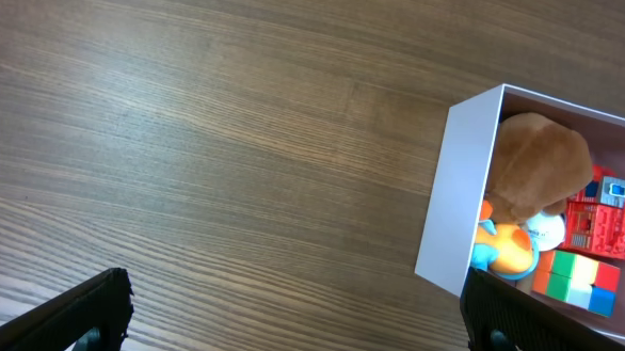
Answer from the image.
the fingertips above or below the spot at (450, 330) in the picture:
above
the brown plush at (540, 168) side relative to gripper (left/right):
right
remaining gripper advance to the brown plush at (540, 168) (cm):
20.6
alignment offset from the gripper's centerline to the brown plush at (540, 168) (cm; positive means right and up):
(21.9, -6.8)
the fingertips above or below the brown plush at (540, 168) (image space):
below
